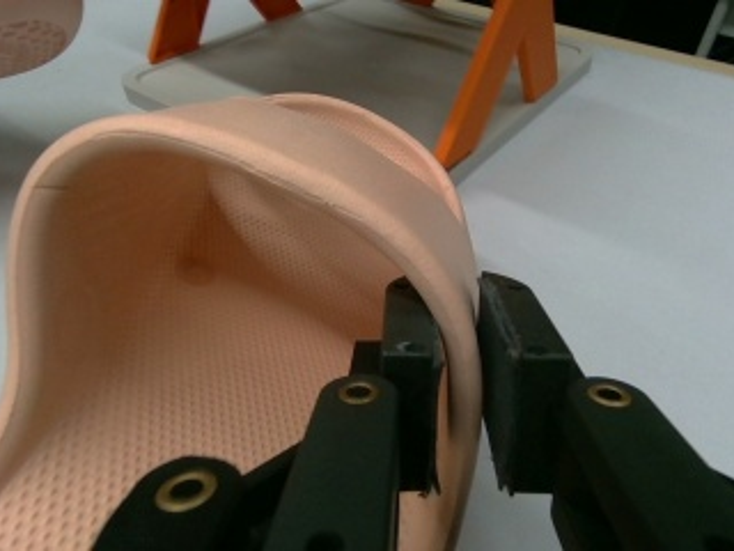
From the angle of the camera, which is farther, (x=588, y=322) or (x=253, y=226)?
(x=588, y=322)

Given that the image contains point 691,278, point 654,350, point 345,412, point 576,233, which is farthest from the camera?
point 576,233

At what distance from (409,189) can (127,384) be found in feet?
0.283

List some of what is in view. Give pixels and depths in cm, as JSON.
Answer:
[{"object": "tray", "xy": [377, 51], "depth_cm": 37.3}, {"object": "orange leg", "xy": [492, 81], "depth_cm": 24.1}]

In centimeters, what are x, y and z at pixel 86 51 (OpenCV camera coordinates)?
(-21.9, -17.5, 40.5)

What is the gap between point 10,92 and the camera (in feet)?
1.163

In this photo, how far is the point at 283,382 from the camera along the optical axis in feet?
0.494

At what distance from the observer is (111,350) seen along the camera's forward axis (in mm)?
133

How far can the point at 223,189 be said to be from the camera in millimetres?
147

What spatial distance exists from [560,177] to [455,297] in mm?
211

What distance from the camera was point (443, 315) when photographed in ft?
0.280

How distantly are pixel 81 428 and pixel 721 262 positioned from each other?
251 mm

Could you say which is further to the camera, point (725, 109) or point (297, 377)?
point (725, 109)

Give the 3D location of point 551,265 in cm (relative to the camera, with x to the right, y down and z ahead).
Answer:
(8.3, -0.5, 21.9)

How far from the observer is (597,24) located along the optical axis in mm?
1546

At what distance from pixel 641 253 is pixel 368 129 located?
142 millimetres

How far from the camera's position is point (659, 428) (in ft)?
0.189

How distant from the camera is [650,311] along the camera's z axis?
19.8 centimetres
